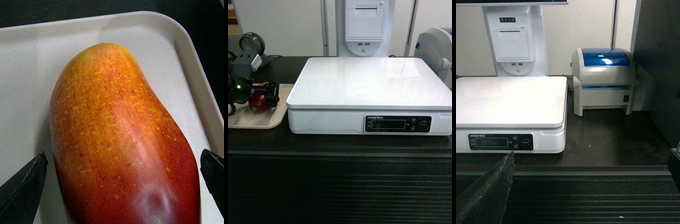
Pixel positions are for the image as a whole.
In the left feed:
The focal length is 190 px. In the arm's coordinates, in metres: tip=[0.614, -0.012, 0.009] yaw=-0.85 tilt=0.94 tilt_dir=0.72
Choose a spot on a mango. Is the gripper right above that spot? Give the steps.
Mango: at (120, 139)
Spot straight below the gripper: (122, 158)
Gap right in the picture ≈ -0.003 m
Gap up in the picture ≈ 0.001 m
Picture right, in the arm's axes = (cos(yaw), sin(yaw)) = (cos(-0.85), sin(-0.85)) = (0.660, -0.751)
Picture up, in the arm's axes = (-sin(yaw), cos(yaw)) = (0.751, 0.660)
Move = gap right × picture right + gap up × picture up = -0.003 × (0.660, -0.751) + 0.001 × (0.751, 0.660) = (-0.001, 0.003) m
Target = tip + move = (0.614, -0.012) + (-0.001, 0.003) = (0.613, -0.009) m
Length of the move = √((-0.001)² + 0.003²) = 0.003 m
Lined up (within 0.02 m)? 0.003 < 0.02, so yes
